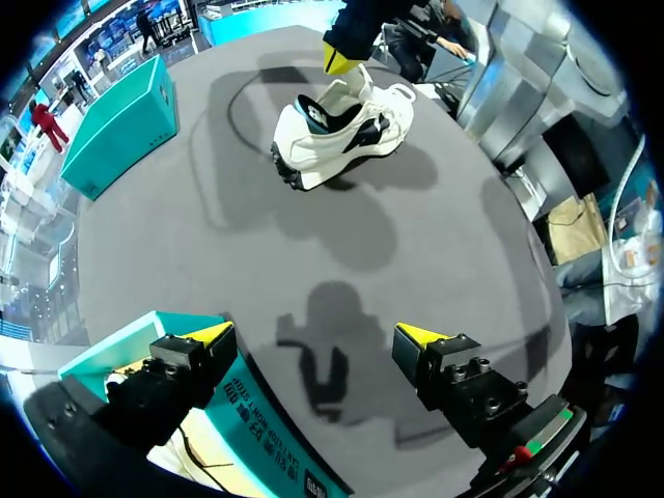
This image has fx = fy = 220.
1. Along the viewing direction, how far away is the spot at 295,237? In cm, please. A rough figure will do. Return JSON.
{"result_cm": 30}
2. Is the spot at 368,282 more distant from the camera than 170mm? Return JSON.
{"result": true}
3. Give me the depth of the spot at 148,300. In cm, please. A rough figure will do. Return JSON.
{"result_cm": 26}
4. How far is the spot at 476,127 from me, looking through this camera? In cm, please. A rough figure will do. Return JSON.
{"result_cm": 56}
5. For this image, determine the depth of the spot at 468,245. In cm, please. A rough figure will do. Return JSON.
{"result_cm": 31}
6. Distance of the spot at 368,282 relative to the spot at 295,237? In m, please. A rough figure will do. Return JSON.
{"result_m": 0.12}
